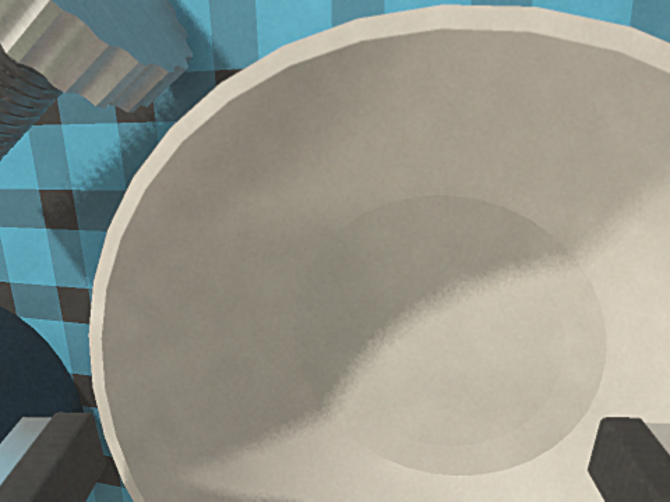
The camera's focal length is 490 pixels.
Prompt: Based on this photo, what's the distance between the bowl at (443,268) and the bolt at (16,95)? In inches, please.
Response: 4.0 inches.

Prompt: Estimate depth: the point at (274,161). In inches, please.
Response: 3.9 inches.

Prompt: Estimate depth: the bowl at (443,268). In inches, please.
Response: 4.5 inches.

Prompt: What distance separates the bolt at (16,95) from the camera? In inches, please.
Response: 4.1 inches.

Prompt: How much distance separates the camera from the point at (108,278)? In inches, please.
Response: 3.7 inches.

